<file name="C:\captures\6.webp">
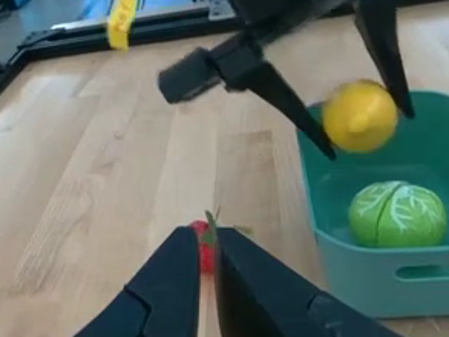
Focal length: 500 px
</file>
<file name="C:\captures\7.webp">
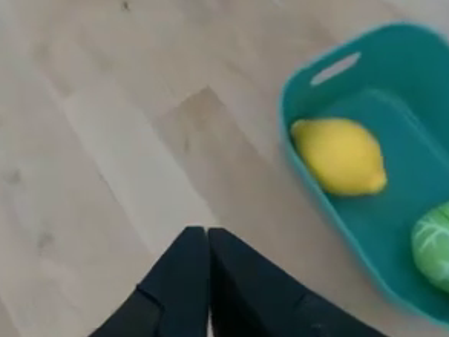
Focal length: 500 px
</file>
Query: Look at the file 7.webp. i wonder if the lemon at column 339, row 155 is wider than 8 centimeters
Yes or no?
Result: no
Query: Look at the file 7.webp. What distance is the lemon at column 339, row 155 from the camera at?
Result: around 26.7 centimeters
